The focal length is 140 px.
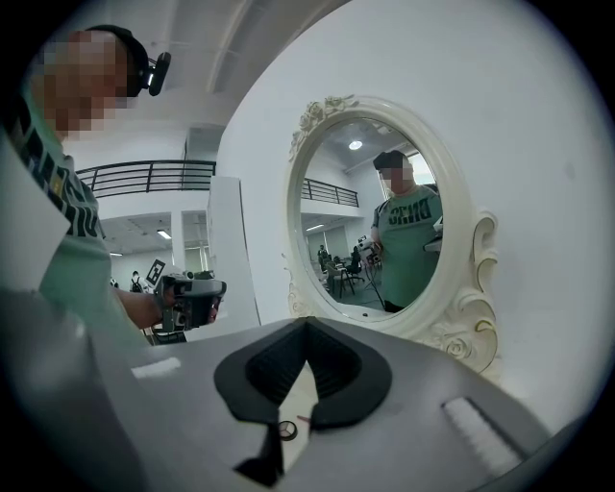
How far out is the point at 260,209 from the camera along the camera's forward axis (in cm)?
81.5

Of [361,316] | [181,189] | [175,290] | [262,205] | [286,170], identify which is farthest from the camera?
[181,189]

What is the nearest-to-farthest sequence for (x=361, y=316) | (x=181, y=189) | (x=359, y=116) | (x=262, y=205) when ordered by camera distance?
(x=359, y=116), (x=361, y=316), (x=262, y=205), (x=181, y=189)

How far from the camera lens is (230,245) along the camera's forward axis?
1.064m

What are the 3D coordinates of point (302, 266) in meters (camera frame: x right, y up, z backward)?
(-0.021, -0.079, -0.526)

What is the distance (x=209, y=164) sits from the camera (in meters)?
3.129

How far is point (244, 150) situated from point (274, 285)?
1114 mm

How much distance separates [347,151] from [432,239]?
30.9 centimetres

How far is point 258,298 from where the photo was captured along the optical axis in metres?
1.043

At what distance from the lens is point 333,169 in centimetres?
40.4

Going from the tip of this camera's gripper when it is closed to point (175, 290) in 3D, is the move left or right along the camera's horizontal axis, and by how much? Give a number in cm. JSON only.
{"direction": "left", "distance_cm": 24.7}

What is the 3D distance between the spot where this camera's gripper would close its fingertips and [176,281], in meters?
0.268

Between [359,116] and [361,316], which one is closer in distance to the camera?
[359,116]

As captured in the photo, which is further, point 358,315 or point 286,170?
point 286,170

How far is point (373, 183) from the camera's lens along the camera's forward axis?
1.044ft

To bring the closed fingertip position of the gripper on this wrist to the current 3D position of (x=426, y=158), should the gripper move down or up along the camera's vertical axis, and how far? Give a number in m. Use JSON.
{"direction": "up", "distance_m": 0.205}

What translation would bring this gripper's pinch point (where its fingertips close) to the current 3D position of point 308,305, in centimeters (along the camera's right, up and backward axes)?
(1.0, -16.2, -39.3)

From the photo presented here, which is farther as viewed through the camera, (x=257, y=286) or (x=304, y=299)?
(x=257, y=286)

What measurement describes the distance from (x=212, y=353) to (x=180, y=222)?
3535 millimetres

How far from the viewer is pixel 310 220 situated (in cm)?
51.3

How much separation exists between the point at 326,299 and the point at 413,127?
1.649 feet

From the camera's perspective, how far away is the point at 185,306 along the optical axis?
226 mm

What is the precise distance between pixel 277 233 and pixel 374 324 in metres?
0.528

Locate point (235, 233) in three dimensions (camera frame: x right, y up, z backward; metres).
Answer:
(-0.582, 0.090, -1.103)

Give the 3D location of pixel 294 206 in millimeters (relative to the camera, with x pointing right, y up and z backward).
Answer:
(-51, 147, -535)

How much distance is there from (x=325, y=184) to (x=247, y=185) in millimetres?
796

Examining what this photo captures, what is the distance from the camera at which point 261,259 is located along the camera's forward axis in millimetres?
876
